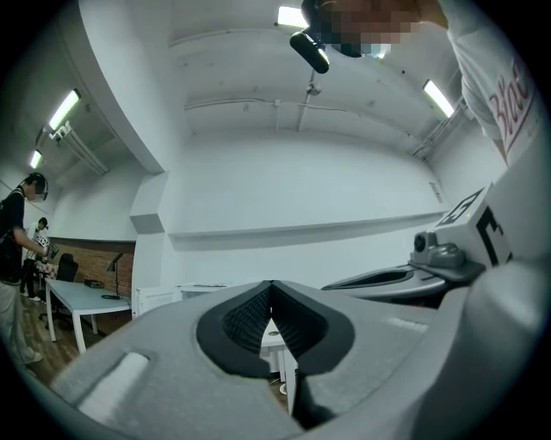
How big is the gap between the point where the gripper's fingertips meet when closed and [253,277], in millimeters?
1152

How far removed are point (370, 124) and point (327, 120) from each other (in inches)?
33.24

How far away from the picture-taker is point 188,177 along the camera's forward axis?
4.354ft

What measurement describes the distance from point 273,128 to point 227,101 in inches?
30.30

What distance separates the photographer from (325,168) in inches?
59.81

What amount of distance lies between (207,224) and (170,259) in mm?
536

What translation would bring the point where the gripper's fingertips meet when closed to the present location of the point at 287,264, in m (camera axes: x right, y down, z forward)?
(0.111, 0.381, 1.089)

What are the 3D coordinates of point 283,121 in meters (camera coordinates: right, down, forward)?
(0.136, -1.470, 1.684)

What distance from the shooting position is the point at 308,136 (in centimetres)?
176.1

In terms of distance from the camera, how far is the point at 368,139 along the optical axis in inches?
76.63

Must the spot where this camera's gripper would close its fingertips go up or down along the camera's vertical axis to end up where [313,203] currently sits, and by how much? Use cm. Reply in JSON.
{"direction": "up", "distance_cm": 21.6}

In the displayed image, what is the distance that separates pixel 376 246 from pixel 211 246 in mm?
1872

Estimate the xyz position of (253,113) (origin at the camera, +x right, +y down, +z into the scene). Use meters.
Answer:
(-0.299, -1.507, 1.528)

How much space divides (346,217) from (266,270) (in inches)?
38.30

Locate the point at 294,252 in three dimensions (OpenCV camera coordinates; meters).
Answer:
(0.190, 0.329, 1.249)

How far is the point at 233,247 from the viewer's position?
4.027 ft

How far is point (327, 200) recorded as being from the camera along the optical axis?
1328 mm

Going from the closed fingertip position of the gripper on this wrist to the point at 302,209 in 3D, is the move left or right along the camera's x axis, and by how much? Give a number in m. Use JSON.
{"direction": "right", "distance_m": 0.268}

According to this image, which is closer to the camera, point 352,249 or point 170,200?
point 170,200

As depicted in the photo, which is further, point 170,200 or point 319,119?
point 319,119

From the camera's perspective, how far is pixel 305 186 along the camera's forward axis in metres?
1.38

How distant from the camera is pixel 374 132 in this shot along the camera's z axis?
180.1cm

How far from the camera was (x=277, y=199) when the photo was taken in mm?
1286

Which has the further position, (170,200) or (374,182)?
(374,182)

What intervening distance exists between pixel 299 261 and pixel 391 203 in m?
1.50

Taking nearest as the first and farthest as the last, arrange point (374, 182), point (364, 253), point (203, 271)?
point (203, 271), point (364, 253), point (374, 182)

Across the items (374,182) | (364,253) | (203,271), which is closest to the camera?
(203,271)
